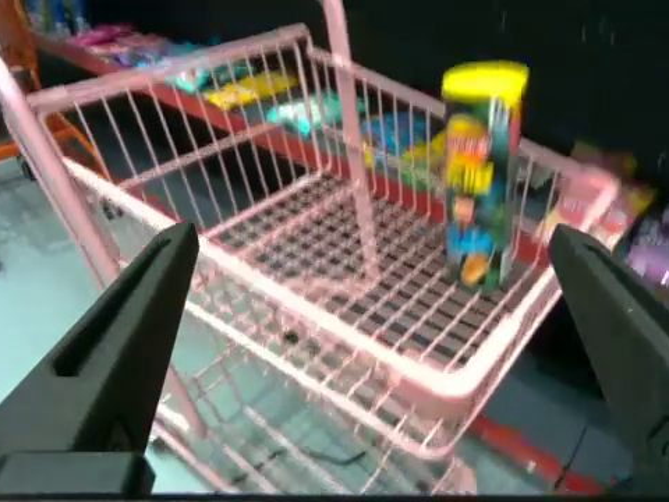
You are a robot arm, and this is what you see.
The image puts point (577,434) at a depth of 33 inches.
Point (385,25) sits 38 inches from the camera.
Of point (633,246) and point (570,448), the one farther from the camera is point (570,448).
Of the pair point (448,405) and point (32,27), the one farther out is point (32,27).
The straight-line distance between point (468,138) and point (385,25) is 28 inches.
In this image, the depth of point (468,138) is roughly 15 inches.
